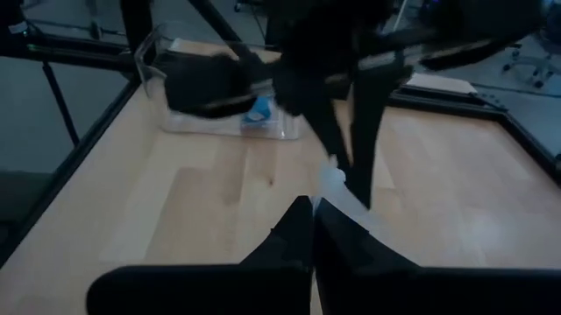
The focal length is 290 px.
Question: Looking at this photo, what's the depth of the surface at (185, 48)?
Answer: about 62.1 cm

Question: From the camera's point of view, is the surface at (266, 139) or the surface at (330, 63) farther away?
Answer: the surface at (266, 139)

Question: how much further back is the surface at (166, 51) compared to the surface at (531, 261)
Answer: about 24.3 cm

Question: How far off is the surface at (321, 212) from whoever took this picture?
Answer: about 8.8 cm

Question: Roughly how far is the surface at (330, 63) from the surface at (166, 51) in the actual scene?
Answer: about 54.5 cm

Question: Camera distance of the surface at (28, 187)?
Answer: about 32.1 cm

